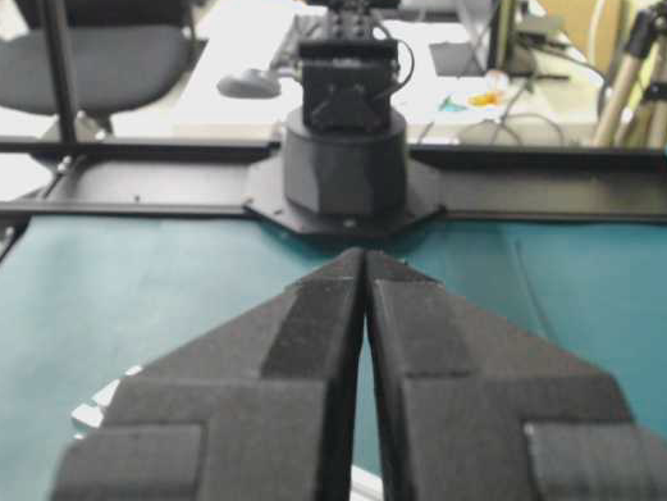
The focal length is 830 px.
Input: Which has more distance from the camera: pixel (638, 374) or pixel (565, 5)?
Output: Pixel (565, 5)
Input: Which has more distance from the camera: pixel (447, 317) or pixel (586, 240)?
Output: Pixel (586, 240)
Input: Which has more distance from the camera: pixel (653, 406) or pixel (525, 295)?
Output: Pixel (525, 295)
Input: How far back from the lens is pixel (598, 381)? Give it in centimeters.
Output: About 8.1 cm
